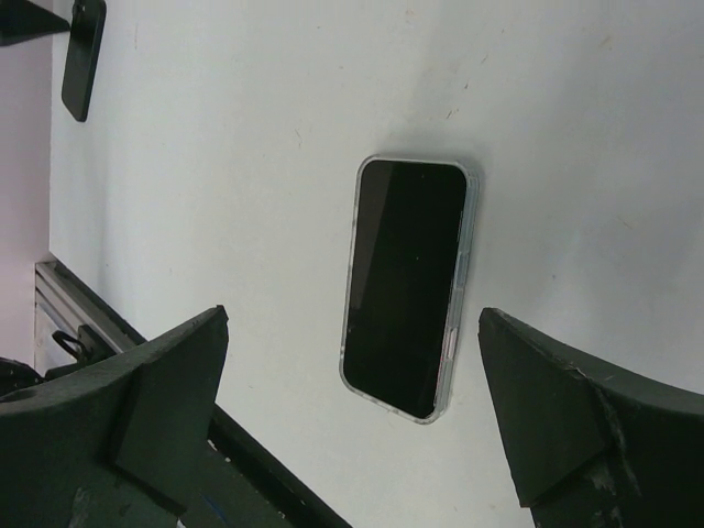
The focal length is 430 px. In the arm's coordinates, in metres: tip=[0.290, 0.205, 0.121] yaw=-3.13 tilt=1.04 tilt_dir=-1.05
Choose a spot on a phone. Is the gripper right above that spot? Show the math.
Phone: pixel (414, 204)
Where the gripper would land: (480, 291)
Error right in the image ≈ -0.032 m
Error up in the image ≈ 0.048 m
Image right, in the arm's axes = (cos(yaw), sin(yaw)) = (cos(-3.13), sin(-3.13)) = (-1.000, -0.012)
Image up, in the arm's axes = (-sin(yaw), cos(yaw)) = (0.012, -1.000)
Move = error right × image right + error up × image up = -0.032 × (-1.000, -0.012) + 0.048 × (0.012, -1.000) = (0.033, -0.048) m
Goal = tip + move = (0.290, 0.205) + (0.033, -0.048) = (0.323, 0.157) m
Length of the move = √(0.033² + (-0.048)²) = 0.058 m
Lined up (within 0.02 m)? 0.058 ≥ 0.02, so no
